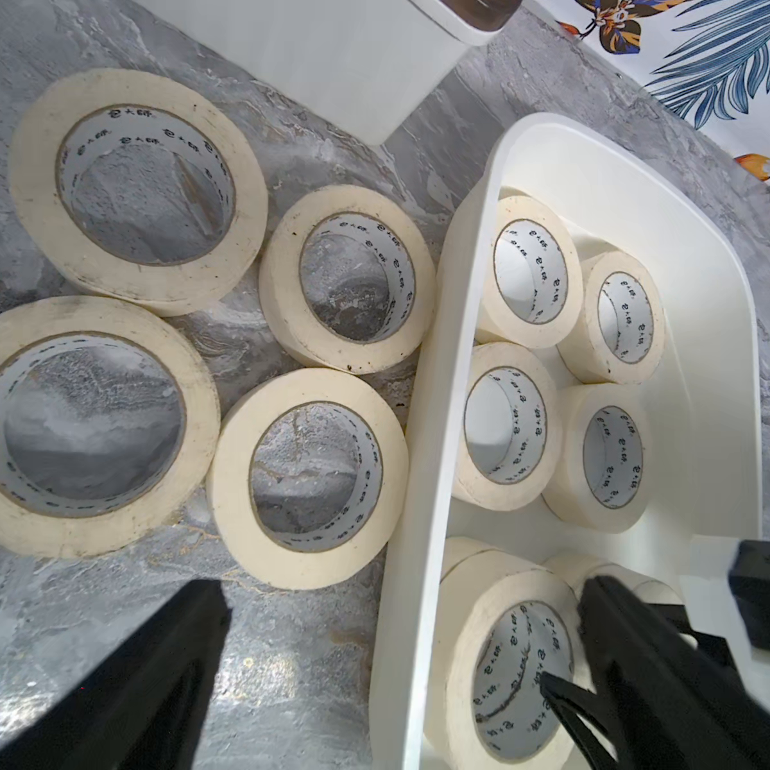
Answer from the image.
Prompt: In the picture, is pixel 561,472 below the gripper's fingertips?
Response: no

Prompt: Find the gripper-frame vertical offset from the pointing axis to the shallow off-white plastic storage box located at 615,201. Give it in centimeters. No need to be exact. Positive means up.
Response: +4

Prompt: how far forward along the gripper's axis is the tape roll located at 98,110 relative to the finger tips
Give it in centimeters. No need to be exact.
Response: 18

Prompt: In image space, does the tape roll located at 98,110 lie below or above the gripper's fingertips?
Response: above

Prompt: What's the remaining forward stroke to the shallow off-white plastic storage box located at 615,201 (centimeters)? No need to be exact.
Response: 33

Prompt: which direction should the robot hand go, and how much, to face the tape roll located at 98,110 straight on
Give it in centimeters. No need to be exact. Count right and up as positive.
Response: -15, +10

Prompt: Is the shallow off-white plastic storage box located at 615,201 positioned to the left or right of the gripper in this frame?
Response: right

